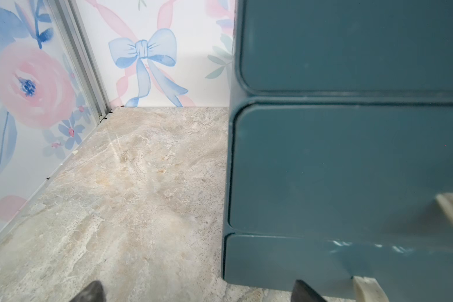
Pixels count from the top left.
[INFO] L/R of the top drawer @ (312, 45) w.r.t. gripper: Right.
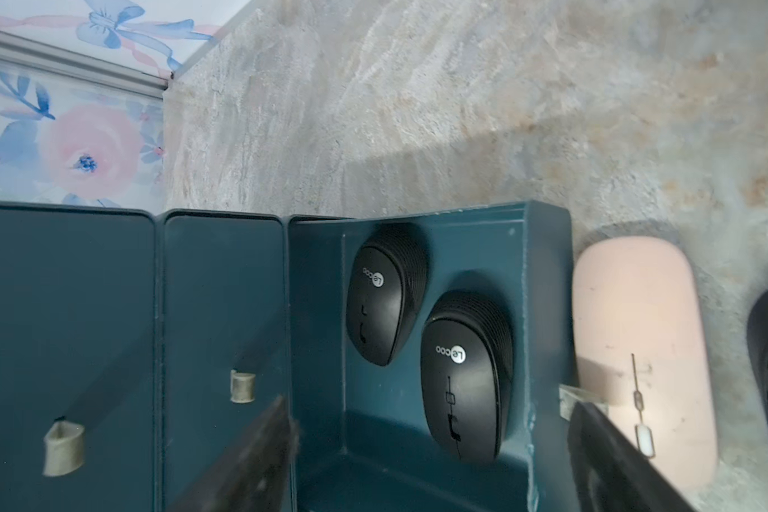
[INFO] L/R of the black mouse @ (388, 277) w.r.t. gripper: Left.
